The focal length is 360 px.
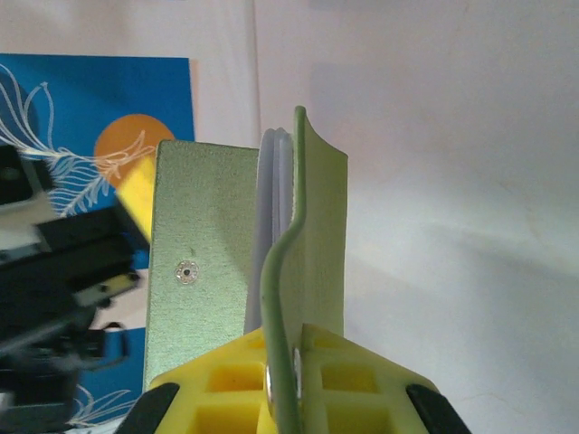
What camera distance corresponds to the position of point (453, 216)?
0.198m

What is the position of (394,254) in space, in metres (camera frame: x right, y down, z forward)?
(0.079, 0.027, 0.260)

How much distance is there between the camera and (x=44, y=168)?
248 millimetres

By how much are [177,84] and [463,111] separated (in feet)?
2.065

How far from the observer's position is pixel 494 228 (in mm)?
171

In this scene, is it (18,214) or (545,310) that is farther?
(18,214)

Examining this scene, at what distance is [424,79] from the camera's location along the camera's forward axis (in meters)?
0.212

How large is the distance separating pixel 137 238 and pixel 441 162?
0.207 metres

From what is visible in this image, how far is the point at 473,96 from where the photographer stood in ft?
0.581

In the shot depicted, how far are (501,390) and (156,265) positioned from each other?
0.174 m

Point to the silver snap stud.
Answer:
(298,374)

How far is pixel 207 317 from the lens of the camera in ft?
0.467

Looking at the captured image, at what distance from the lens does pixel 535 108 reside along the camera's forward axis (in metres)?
0.146

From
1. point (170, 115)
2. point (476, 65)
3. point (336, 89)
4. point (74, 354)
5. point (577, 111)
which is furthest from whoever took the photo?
point (170, 115)

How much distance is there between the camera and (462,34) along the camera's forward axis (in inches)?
7.11

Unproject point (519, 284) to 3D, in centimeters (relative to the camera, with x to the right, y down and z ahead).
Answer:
(10.5, 3.0, 15.9)

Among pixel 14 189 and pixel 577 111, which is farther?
pixel 14 189

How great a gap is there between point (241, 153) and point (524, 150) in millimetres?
122
